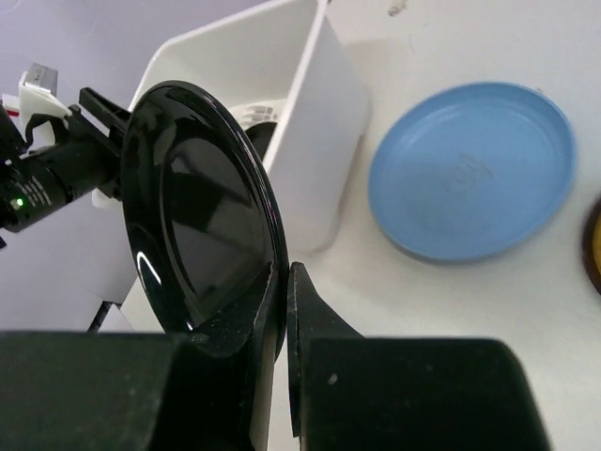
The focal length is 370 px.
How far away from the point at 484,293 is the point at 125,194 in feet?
1.034

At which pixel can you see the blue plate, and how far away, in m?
(470,182), 0.383 m

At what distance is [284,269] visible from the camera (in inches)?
5.19

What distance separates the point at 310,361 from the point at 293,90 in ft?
1.114

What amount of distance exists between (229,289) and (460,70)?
0.403 metres

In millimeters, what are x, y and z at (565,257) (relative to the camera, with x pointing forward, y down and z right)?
(316, 23, 230)

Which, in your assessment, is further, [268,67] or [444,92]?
[268,67]

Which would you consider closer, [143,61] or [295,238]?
[295,238]

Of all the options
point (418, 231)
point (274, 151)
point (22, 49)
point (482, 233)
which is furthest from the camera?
point (22, 49)

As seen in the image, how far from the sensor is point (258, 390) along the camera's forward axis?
0.069 m

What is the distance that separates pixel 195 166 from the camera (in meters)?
0.192

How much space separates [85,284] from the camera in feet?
2.224

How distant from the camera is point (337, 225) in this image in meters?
0.462

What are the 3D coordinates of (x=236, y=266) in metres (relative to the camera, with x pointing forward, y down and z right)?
(0.190, 0.018, -0.033)

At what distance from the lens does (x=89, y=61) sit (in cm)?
56.0

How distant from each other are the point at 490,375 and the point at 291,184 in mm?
331

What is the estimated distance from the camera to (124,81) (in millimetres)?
601

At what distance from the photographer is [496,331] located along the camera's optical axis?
0.327m
